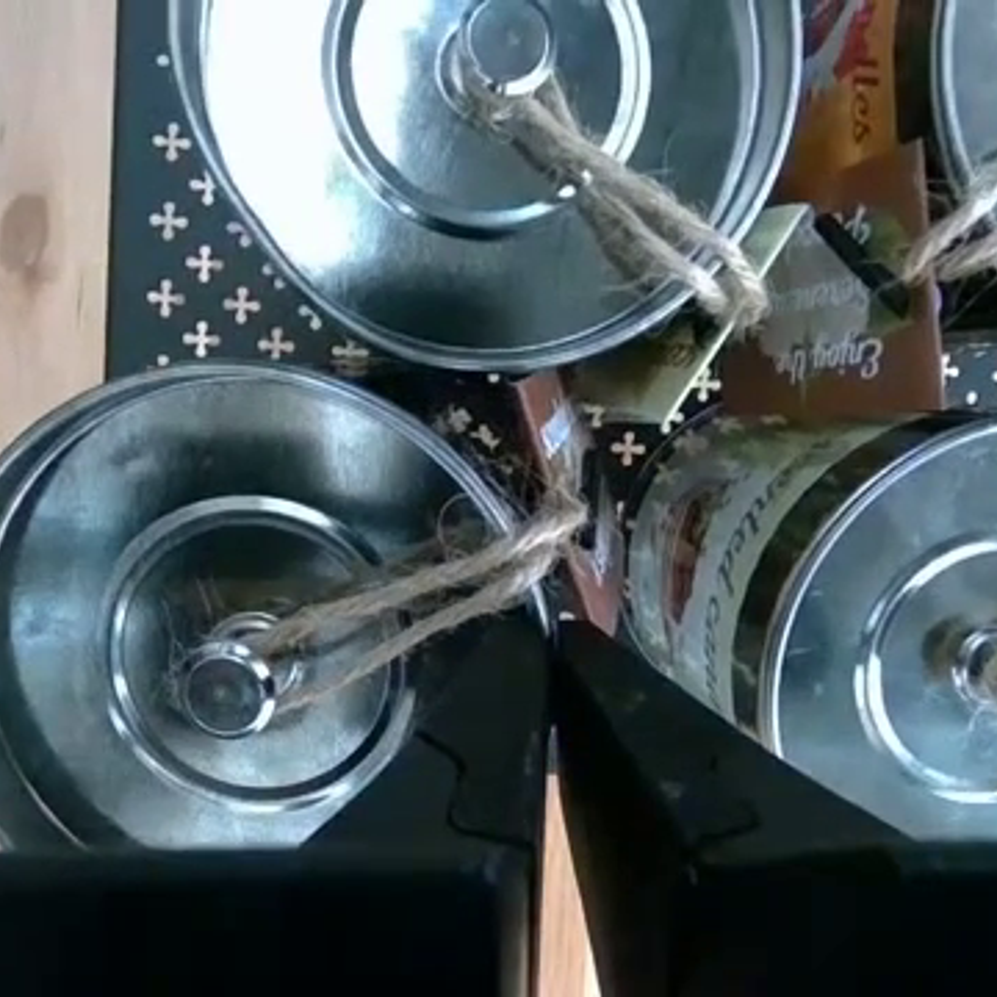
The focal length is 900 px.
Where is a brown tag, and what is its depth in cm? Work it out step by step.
Position in the image: (840, 361)
Edges: (817, 177), (836, 420)
Size in pixels = sqrt((836 - 817)^2 + (420 - 177)^2) = 244 px
Actual size ≈ 3.7 cm
Distance = focal length * actual size / size in pixels = 900 * 3.7 / 244 = 13.6 cm
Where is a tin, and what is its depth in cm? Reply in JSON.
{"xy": [436, 245], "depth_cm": 14.0}
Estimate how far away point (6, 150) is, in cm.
31.2
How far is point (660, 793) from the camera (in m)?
0.07
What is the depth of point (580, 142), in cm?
12.4
